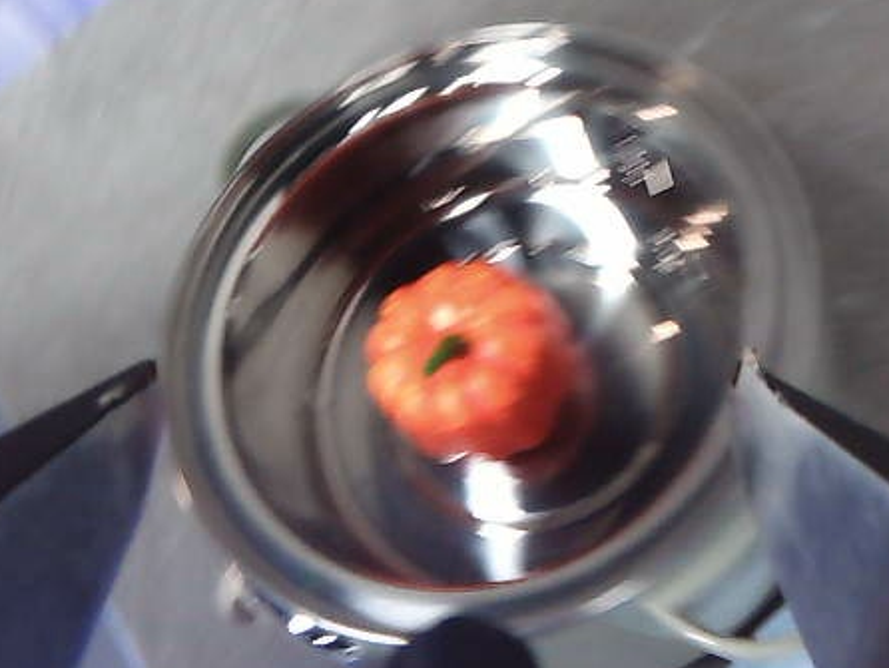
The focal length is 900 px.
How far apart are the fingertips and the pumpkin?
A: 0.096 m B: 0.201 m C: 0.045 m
B
